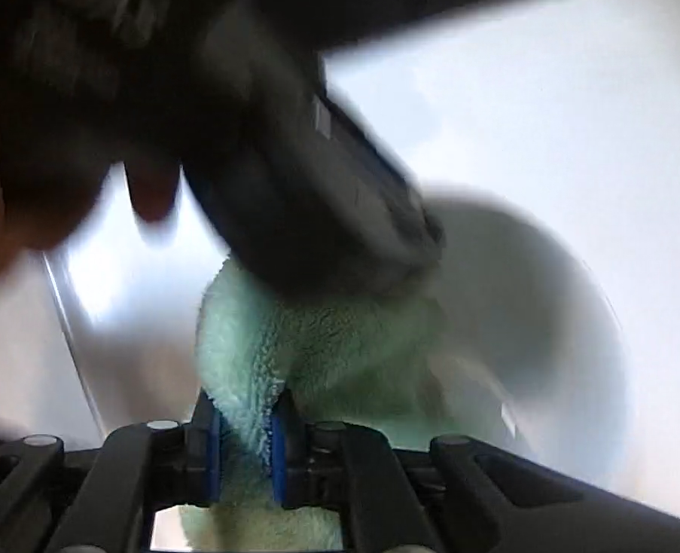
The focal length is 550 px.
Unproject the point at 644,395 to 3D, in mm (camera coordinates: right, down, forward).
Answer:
(175, 67, 281)

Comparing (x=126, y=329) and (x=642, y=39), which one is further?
(x=642, y=39)

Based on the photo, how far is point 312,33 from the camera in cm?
34.4

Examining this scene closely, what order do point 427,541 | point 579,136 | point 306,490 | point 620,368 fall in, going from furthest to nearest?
point 579,136
point 620,368
point 306,490
point 427,541

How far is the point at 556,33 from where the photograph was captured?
1.208 ft

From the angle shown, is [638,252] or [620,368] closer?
[620,368]

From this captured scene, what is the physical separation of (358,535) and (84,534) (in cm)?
3.3

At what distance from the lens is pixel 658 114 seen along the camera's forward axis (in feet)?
1.15

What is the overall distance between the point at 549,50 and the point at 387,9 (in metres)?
0.12

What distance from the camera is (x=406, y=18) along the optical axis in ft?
1.16

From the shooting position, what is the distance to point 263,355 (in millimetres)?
114

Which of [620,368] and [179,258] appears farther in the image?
[179,258]

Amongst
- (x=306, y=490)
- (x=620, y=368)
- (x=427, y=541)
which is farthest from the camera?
(x=620, y=368)

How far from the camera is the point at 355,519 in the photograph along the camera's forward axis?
0.223ft

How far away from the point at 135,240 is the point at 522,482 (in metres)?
0.26

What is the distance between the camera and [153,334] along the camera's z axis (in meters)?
0.27

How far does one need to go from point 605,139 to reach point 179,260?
0.28 metres

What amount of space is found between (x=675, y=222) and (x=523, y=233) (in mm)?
174

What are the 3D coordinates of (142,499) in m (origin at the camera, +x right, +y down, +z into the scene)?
(-0.026, 0.031, 0.069)

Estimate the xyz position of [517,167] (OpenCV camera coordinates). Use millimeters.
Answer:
(109, -64, 323)

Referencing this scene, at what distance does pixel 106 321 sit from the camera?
0.894 feet

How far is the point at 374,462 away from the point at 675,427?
0.28 metres

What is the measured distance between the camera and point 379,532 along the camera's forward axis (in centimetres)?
6.5
